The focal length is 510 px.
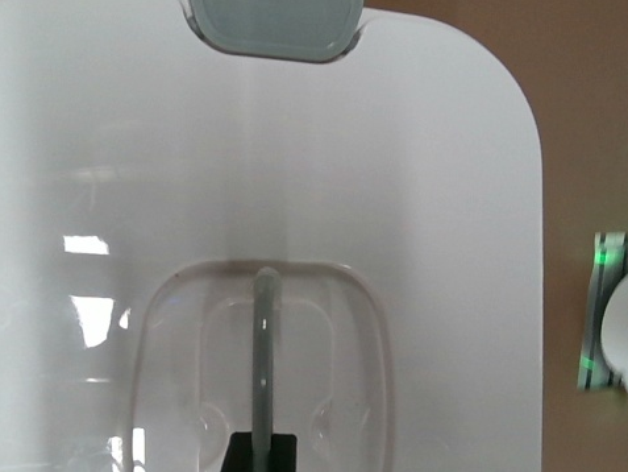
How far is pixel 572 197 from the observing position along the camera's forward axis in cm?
59.5

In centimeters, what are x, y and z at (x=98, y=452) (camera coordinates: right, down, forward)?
(-7.9, 7.9, 17.8)

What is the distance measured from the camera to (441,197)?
213 mm

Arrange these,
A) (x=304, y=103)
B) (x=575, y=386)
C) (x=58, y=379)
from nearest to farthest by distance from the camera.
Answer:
1. (x=58, y=379)
2. (x=304, y=103)
3. (x=575, y=386)

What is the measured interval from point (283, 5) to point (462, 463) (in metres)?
0.195

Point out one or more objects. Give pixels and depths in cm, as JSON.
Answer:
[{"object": "lid", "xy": [26, 278], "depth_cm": 17.8}]

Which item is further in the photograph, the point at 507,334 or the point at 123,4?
the point at 507,334

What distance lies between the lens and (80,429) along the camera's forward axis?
17.7 centimetres

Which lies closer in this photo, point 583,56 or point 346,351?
point 346,351

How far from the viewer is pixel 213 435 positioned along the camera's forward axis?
0.186m

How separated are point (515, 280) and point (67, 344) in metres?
0.180

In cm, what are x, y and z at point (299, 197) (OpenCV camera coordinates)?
(-0.6, -1.5, 20.3)

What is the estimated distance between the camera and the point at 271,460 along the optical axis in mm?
137

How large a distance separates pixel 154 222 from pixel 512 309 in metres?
0.151

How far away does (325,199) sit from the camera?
0.205 m

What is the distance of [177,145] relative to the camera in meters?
0.194

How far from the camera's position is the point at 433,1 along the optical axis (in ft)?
1.668

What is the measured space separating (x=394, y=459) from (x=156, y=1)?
0.198 meters
